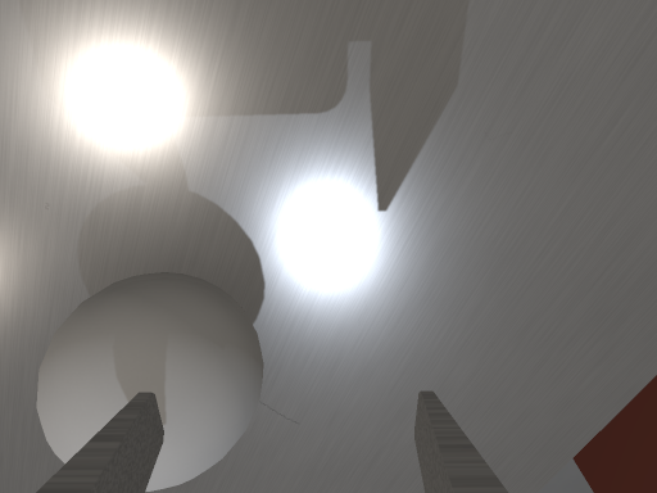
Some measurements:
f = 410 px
What's the camera depth reading for the ball near [161, 356]? -> Estimated at 107 mm.
dist the ball near [161, 356] to the spot at [331, 112]? -> Roughly 88 mm in a straight line.
Tell me: the spot at [134, 16] or the spot at [339, 356], which is nearer the camera? -> the spot at [134, 16]
How far is the spot at [331, 112] from me, looking through this camera? -> The spot at [331, 112] sits about 131 mm away.
